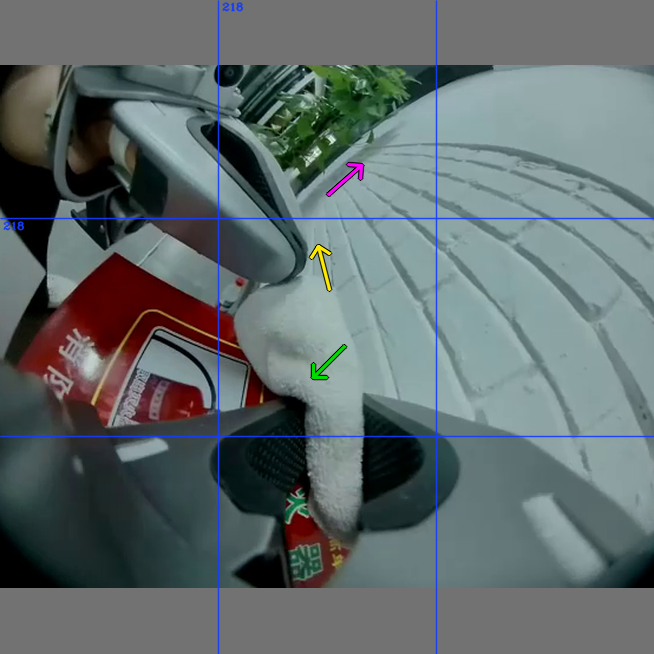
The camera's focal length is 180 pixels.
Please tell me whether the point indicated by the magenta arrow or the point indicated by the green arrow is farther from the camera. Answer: the point indicated by the magenta arrow
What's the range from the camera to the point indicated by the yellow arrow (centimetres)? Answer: 52.0 centimetres
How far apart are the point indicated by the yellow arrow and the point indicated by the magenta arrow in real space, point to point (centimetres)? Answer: 62.8 centimetres
